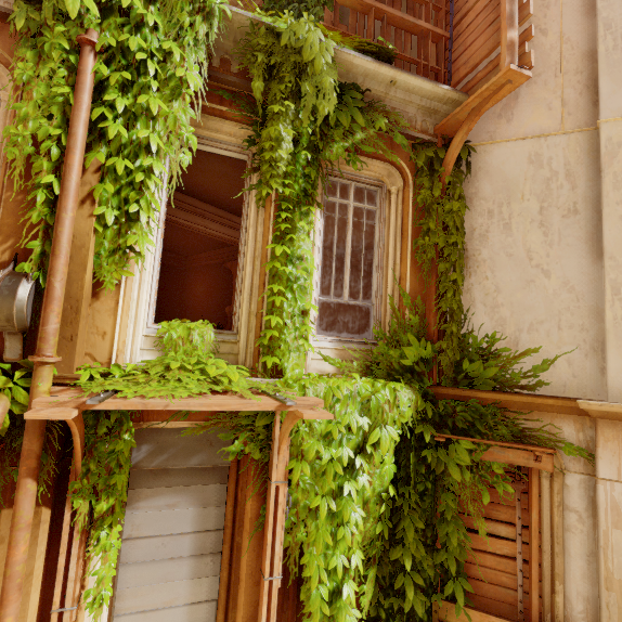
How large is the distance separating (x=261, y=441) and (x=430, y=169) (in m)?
4.81

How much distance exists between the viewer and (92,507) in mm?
3594

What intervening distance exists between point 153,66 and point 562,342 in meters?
6.23

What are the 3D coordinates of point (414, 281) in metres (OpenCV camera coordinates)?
(1.62, -0.47, 5.49)

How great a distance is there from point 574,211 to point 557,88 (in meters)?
1.98

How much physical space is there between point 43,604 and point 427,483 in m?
4.68

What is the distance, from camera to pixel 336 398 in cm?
457

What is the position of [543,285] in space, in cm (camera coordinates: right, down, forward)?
(335, -37, 511)

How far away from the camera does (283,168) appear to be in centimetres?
459

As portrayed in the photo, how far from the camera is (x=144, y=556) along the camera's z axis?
4073 mm

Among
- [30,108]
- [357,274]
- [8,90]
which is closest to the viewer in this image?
[30,108]

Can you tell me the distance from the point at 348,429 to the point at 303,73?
492 cm

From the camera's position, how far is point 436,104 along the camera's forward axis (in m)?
5.45

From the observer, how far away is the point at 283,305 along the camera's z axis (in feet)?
14.7

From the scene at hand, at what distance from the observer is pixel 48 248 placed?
133 inches

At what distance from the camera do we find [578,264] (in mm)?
5003

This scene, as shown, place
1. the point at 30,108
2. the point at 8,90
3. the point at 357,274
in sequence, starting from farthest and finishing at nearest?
the point at 357,274 > the point at 8,90 > the point at 30,108

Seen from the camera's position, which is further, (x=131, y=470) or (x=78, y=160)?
(x=131, y=470)

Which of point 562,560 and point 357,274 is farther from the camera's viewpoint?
point 357,274

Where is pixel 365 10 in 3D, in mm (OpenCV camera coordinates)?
(836, -4631, 5366)

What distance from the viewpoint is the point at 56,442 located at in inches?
129

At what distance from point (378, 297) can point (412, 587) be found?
3959 millimetres

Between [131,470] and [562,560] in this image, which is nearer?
[131,470]
